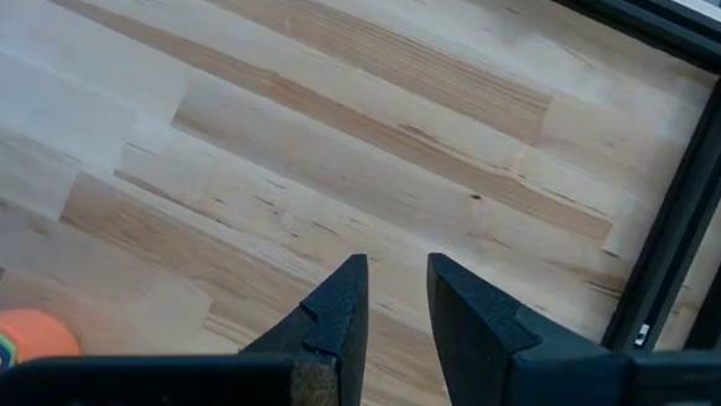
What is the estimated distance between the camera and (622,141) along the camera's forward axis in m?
0.275

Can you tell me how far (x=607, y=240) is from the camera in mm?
276

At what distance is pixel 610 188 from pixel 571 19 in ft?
0.394

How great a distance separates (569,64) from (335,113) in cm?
16.5

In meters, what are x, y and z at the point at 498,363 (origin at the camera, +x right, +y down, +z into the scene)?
(0.022, 0.026, 0.064)

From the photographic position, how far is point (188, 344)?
0.277 meters

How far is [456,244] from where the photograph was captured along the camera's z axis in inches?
10.88

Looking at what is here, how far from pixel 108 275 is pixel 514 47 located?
31.9 cm

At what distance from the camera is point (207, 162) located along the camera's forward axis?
0.275 m

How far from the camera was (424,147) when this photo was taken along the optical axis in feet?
0.903

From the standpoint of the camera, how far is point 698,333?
26.7 centimetres

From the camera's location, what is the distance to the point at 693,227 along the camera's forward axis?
260 millimetres

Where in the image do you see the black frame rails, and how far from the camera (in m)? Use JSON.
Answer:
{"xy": [691, 190], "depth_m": 0.263}

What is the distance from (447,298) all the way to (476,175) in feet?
0.664

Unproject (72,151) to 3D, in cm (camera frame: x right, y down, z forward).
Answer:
(-19.6, -3.5, 27.5)
